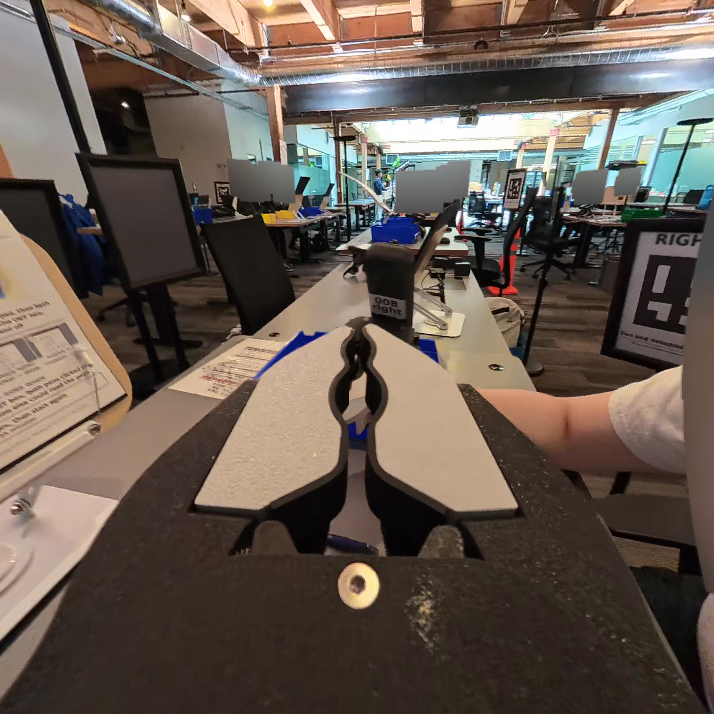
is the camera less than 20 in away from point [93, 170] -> No
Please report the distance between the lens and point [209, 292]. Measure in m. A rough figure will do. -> About 4.05 m
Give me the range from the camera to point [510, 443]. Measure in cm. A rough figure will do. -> About 8 cm
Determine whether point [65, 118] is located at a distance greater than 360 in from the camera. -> No
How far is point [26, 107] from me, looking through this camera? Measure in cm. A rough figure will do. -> About 375 cm
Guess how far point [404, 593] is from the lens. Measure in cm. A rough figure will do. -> About 5 cm
